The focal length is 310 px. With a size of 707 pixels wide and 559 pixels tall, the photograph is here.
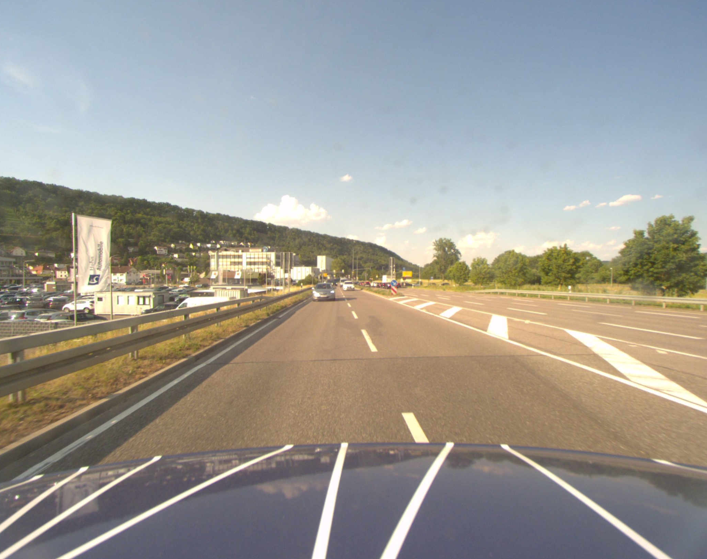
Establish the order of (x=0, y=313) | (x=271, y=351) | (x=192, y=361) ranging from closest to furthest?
1. (x=192, y=361)
2. (x=271, y=351)
3. (x=0, y=313)

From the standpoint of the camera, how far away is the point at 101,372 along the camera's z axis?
4306mm

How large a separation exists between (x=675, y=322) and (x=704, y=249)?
104 ft

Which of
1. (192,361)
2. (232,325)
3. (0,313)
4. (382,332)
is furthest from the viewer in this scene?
(0,313)

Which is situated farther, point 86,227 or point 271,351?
point 86,227

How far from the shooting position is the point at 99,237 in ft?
53.3

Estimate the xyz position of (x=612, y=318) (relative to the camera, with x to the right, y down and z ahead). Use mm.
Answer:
(9302, 1440, 11510)

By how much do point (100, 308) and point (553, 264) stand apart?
208ft

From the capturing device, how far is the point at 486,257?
7863 cm

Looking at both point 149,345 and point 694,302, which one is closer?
point 149,345

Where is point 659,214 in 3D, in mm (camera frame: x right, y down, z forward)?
(31774, -6659, 33629)

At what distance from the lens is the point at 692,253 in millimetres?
32631

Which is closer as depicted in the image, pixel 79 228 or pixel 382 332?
pixel 382 332

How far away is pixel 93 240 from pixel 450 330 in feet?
59.9

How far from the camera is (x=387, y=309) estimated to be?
14.1 m

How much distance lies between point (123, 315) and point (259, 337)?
34.9m

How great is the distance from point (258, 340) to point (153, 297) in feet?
109

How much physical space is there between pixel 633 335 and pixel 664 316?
291 inches

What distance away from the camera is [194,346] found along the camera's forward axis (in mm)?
7237

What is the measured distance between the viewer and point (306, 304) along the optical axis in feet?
71.3

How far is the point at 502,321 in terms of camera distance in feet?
33.0

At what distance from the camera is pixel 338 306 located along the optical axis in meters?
19.7

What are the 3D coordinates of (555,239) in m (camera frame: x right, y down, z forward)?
(32.24, -6.34, 51.14)
